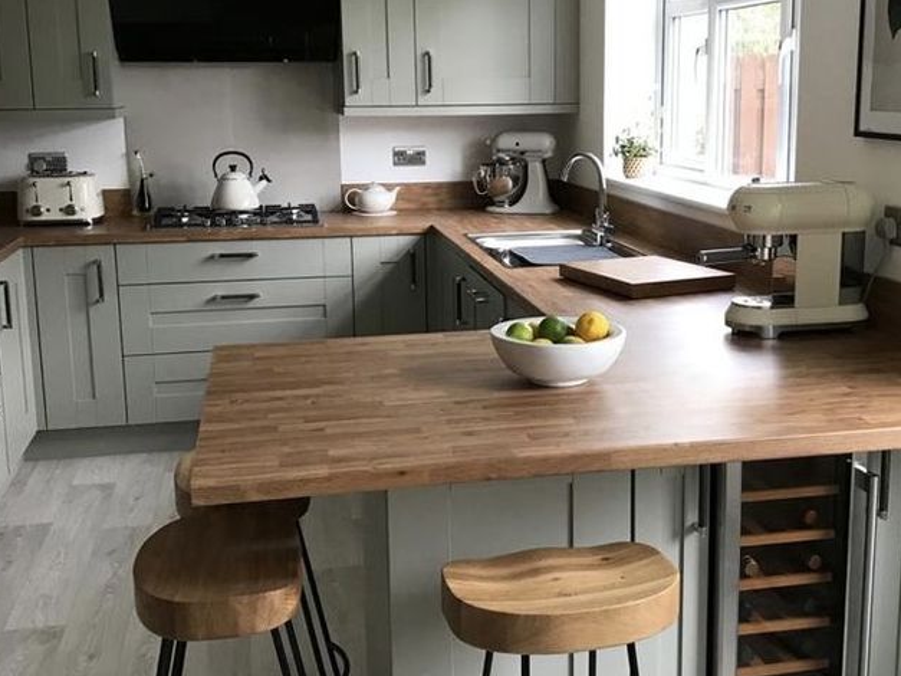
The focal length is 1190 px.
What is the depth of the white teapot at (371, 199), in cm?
526.2
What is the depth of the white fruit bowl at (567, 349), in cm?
221.9
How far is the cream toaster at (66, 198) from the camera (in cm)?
485.2
